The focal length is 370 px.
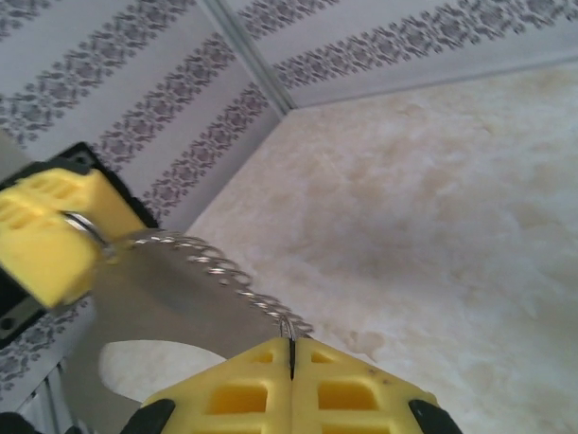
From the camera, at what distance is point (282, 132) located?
33.30 inches

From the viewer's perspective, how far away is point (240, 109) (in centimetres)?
88.3

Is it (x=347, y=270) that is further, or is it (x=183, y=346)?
(x=183, y=346)

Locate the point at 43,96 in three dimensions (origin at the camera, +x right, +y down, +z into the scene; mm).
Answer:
(-429, -210, 645)

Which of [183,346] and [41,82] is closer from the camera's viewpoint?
[183,346]

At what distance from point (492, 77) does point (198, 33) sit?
58.8 centimetres

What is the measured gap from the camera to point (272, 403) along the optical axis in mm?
63

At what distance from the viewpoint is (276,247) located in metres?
0.552

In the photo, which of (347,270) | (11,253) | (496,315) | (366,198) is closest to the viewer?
(11,253)

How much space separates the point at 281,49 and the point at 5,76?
513 millimetres

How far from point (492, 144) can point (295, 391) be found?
46.1cm

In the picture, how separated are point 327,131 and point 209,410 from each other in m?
0.687

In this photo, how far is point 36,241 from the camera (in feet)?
0.437

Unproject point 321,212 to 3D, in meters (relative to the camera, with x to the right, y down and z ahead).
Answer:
(0.047, -0.006, 0.548)

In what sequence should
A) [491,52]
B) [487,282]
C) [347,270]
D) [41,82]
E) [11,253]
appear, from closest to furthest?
[11,253] → [487,282] → [347,270] → [491,52] → [41,82]

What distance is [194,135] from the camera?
0.820 metres

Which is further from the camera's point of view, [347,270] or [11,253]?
[347,270]

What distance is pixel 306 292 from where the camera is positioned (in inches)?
17.83

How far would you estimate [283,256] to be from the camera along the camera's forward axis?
0.530 m

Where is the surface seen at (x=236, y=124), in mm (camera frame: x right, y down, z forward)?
(-125, -218, 881)

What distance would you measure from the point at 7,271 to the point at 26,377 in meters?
0.705

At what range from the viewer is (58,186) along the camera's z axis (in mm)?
160

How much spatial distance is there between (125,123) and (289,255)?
1.479 feet
